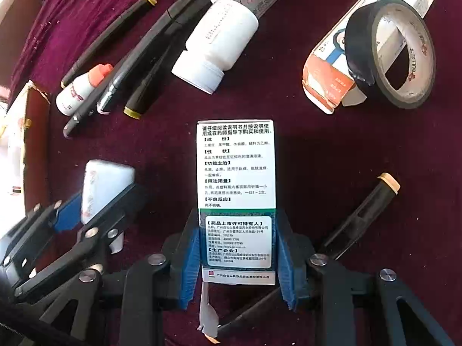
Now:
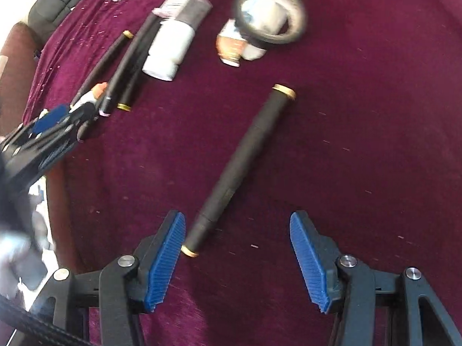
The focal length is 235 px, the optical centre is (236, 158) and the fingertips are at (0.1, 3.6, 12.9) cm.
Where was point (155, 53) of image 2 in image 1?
[195, 47]
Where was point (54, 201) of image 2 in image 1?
[33, 203]
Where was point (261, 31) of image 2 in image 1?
[384, 78]
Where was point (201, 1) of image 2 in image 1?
out of view
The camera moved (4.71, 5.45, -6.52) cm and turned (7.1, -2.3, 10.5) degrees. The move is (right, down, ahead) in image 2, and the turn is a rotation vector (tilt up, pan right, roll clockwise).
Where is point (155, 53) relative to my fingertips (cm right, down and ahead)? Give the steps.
Same point in image 1: (195, 47)
Lens distortion: too large to triangulate
Depth: about 18.9 cm
Right of the camera: about -7.4 cm
Down from the camera: about -9.5 cm
From the fingertips = (right, down, depth) - fingertips = (-7.4, -9.5, 18.9) - (0.1, 3.6, 12.9) = (-7.5, -13.1, 6.0) cm
If I closed now, would that point be between the fingertips? no
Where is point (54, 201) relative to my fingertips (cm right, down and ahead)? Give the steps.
Same point in image 1: (33, 203)
Lens distortion: too large to triangulate
Depth: about 23.6 cm
Right of the camera: about -24.2 cm
Down from the camera: about 5.8 cm
From the fingertips = (right, down, depth) - fingertips = (-24.2, 5.8, 23.6) - (0.1, 3.6, 12.9) = (-24.3, 2.2, 10.7) cm
If I closed now, would that point be between the fingertips? no
